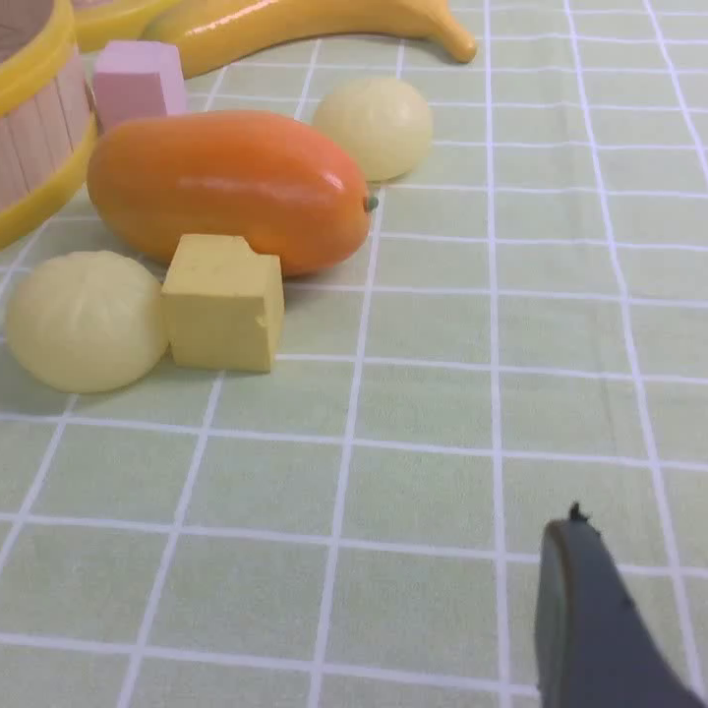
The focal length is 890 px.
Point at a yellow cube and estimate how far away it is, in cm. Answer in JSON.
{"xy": [221, 300], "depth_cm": 28.7}
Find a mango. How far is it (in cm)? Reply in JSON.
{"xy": [227, 186], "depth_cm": 31.1}
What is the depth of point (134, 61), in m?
0.409
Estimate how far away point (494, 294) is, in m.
0.332
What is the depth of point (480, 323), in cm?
32.1
